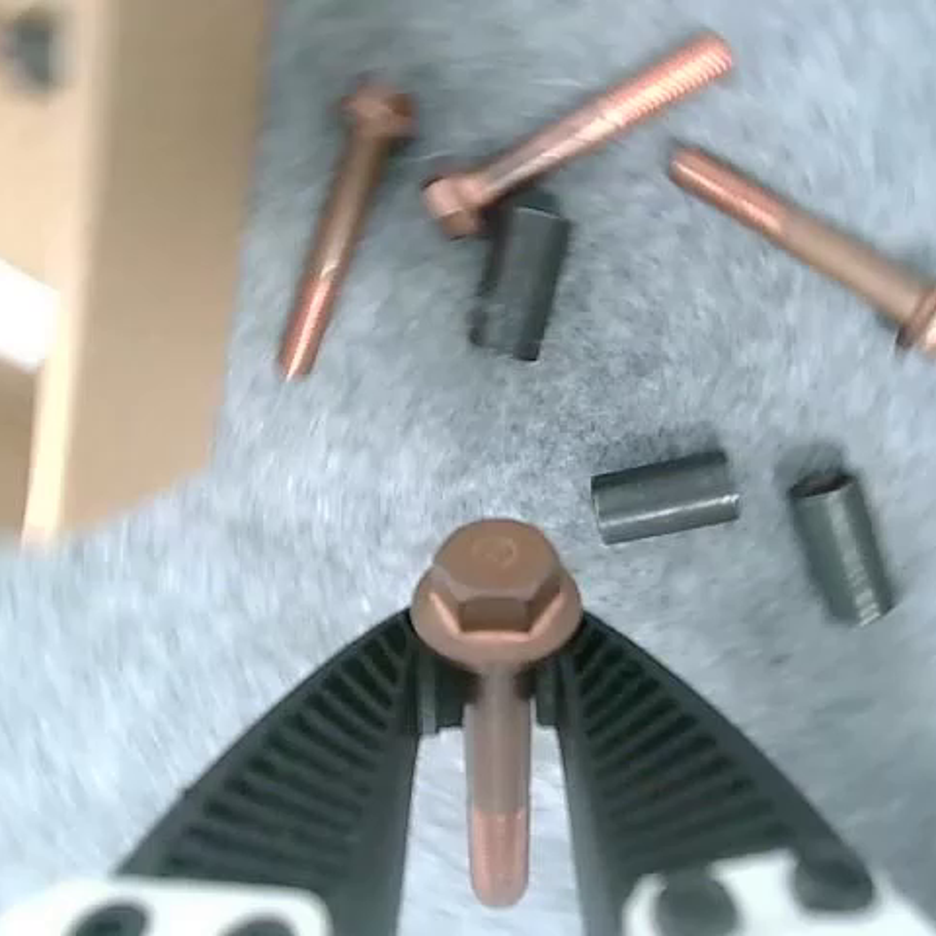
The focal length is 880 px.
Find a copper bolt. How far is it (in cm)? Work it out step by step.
Pixel: (455, 195)
Endpoints: (435, 217), (731, 55)
Size in pixels = sqrt((731 - 435)**2 + (217 - 55)**2) = 337 px
True size ~ 7.4 cm
Depth = focal length * true size / size in pixels = 880 * 7.4 / 337 = 19.3 cm
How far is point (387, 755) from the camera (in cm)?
9.5
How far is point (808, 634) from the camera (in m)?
0.23
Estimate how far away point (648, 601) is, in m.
0.23
